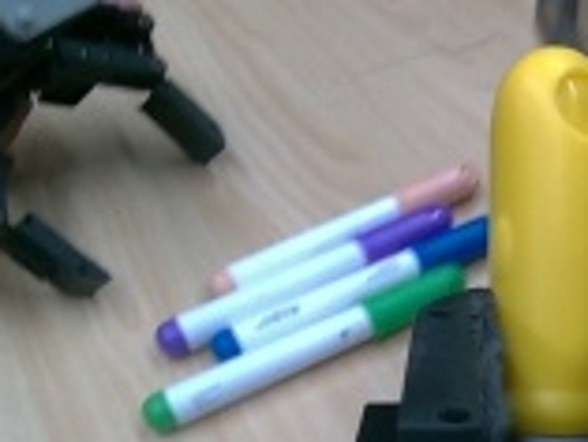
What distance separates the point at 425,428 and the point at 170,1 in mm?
504

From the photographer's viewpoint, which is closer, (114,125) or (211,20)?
(114,125)

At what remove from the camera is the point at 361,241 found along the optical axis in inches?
13.88

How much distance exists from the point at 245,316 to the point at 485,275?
0.341ft

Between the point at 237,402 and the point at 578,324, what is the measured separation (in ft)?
0.766

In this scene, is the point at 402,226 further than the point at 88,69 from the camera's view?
No

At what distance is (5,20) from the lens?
0.310m

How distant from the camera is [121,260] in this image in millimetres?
381

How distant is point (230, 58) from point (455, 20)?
13.7cm

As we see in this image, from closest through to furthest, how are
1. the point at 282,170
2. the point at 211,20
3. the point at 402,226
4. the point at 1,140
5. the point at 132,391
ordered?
the point at 132,391 < the point at 402,226 < the point at 1,140 < the point at 282,170 < the point at 211,20

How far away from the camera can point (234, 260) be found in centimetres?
37.4

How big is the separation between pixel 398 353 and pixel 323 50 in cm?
22.7

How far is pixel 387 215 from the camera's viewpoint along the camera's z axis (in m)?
0.365

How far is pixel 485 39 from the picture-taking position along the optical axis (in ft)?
1.607

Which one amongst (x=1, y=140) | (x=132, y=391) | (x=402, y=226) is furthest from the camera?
(x=1, y=140)

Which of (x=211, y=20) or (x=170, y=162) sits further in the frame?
(x=211, y=20)

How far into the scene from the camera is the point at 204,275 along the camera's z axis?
37.0cm

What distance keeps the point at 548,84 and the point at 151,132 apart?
1.182ft

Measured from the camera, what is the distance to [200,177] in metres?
0.418

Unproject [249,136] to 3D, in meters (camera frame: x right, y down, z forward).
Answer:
(-0.021, -0.042, 0.439)

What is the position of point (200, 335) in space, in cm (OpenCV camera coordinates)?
(-3.5, 4.5, 32.9)

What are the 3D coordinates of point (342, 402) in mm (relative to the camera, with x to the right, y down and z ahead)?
(18, 69, 311)

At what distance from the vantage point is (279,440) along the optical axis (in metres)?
0.302
